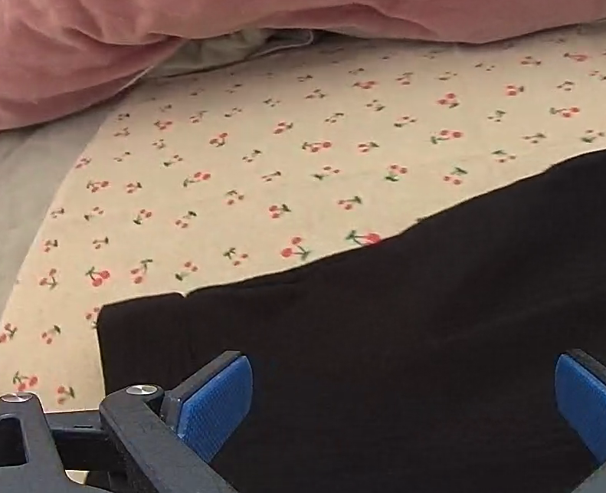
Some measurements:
Estimate the true distance between the surface at <516, 434> and the surface at <480, 274>.
A. 13 inches
B. 6 inches
C. 3 inches
C
For this photo, is the surface at <126, 436> or the surface at <263, 482> closer to the camera?
A. the surface at <263, 482>
B. the surface at <126, 436>
B
The surface at <54, 301> vs the surface at <516, 434>, which is nearer the lens?
A. the surface at <516, 434>
B. the surface at <54, 301>
A
Check whether the distance from the camera to the surface at <287, 55> is below 10 inches.
A. Yes
B. No
B
What is the distance between the surface at <31, 42> and the surface at <126, 436>, measured point to point?
A. 9 inches
B. 17 inches
C. 31 inches
B
Find the distance between the surface at <480, 274> and the camera.
A. 5 inches
B. 9 inches
C. 3 inches
B
how far away is the surface at <31, 42> from the camera in this shot
A. 27 inches
B. 46 inches
C. 16 inches
C
Measure how far the surface at <263, 482> and the surface at <287, 55> are from each other.
A. 3 inches
B. 6 inches
C. 1 inch
D. 14 inches
D
